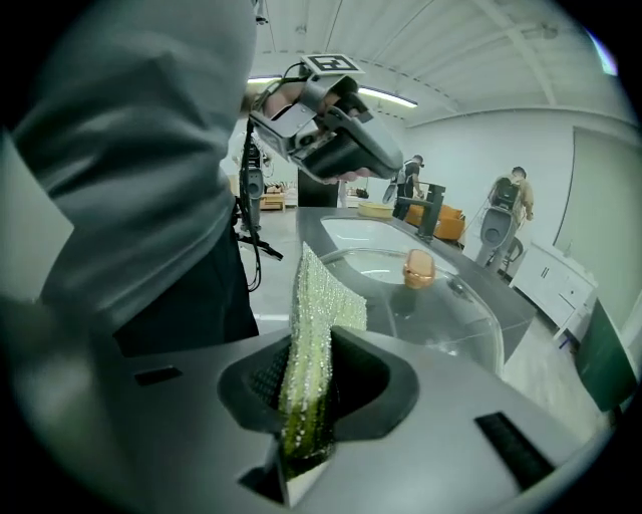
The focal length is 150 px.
Which is nearer to us in this shot, the lid located at column 441, row 312 or the surface at column 304, row 310?
=> The surface at column 304, row 310
In this picture, how far from the camera is the surface at column 360, row 333?
=> 84 mm
Depth of the surface at column 371, row 197 from the viewer?
=> 4361 mm
Which of the surface at column 268, row 237 and the surface at column 340, row 269 is the camera farther from?
=> The surface at column 268, row 237
